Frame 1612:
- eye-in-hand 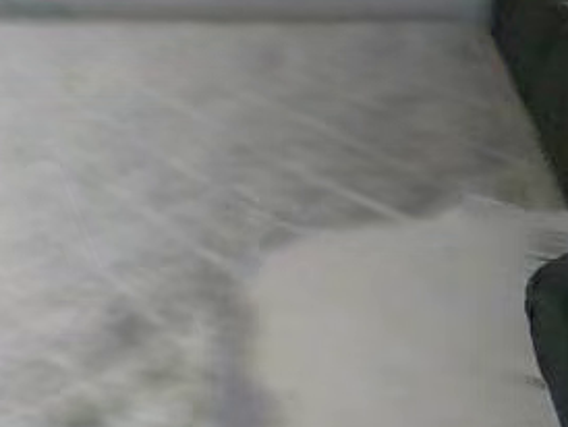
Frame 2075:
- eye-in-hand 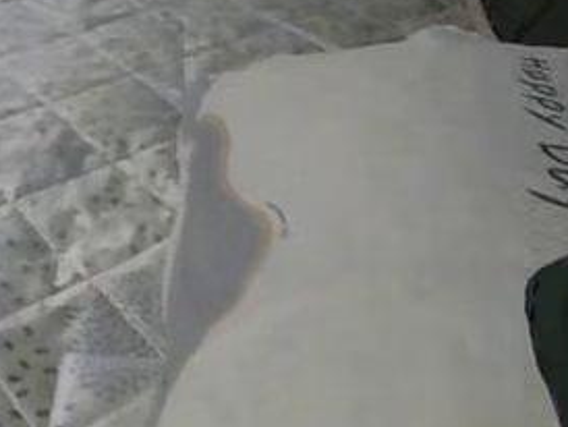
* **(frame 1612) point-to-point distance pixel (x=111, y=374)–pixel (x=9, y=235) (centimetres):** 24.2
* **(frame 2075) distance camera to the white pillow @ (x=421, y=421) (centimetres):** 31.3
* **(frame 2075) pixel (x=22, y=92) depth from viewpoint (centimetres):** 71.9
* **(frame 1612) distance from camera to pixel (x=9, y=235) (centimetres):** 82.5
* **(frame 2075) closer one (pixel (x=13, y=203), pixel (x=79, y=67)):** pixel (x=13, y=203)
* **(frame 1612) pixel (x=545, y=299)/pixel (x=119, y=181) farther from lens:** pixel (x=119, y=181)
